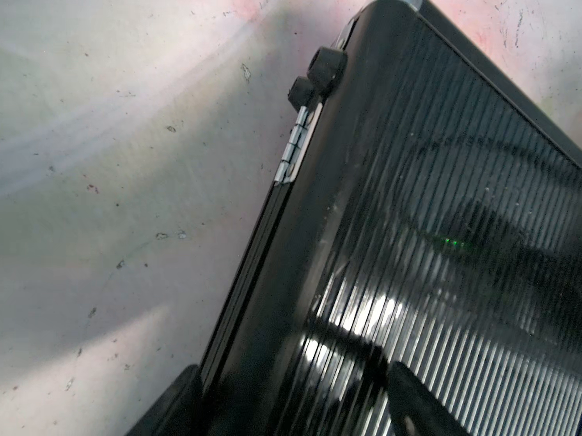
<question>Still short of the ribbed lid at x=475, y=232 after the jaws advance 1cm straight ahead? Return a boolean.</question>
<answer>true</answer>
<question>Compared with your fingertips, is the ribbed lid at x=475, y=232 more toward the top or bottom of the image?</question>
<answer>top</answer>
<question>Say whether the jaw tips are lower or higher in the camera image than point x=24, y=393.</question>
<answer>higher</answer>
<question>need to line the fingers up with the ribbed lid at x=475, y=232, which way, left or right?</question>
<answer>right</answer>
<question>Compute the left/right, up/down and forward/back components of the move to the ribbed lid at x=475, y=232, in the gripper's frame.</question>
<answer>7.1cm right, 3.2cm up, 2.8cm forward</answer>
